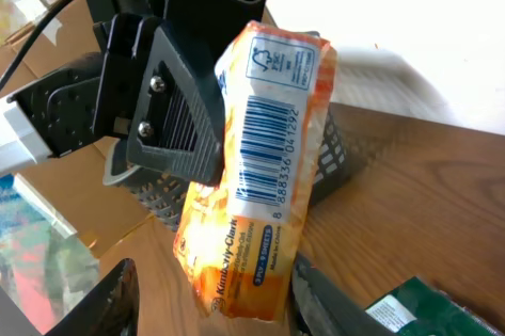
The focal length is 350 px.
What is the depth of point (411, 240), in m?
0.489
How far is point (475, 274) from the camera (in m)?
0.406
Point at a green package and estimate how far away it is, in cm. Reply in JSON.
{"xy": [431, 322], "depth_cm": 35.3}
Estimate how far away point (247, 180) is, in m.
0.090
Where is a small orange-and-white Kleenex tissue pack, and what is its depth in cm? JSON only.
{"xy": [237, 241], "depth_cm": 9.0}
